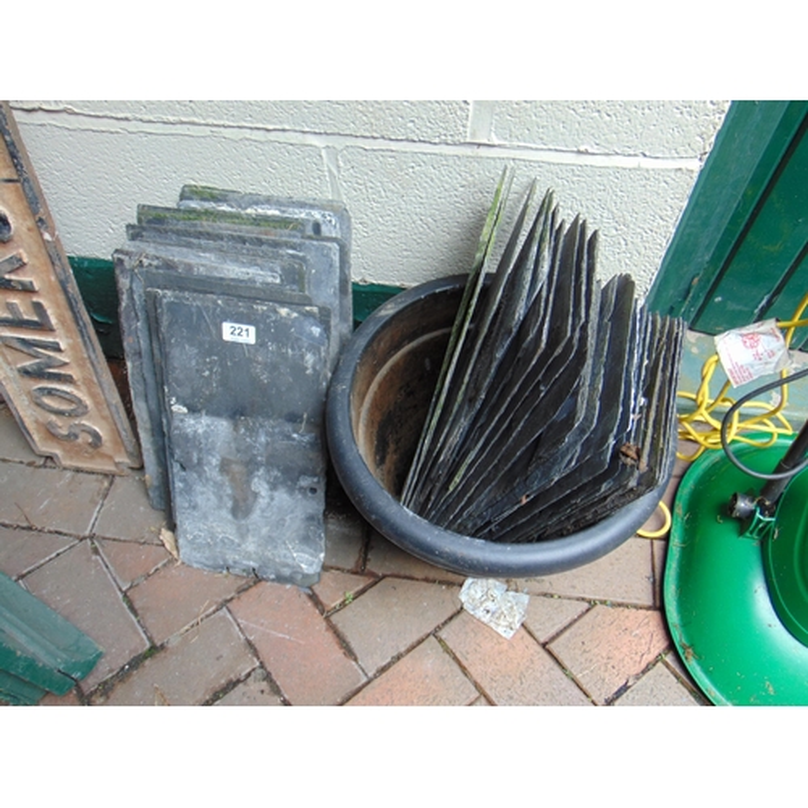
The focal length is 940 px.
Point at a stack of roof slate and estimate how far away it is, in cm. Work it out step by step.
Pixel: (238, 370)
Opposite edges: (228, 193), (244, 571)
Apparent span = sqrt((244 - 228)^2 + (571 - 193)^2) = 378 px
Physical span: about 50.4 cm
Distance from the camera = focal length * physical span / apparent span = 940 * 50.4 / 378 = 125.3 cm
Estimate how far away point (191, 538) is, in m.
1.38
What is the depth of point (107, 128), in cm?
132.2
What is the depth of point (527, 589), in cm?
140.4
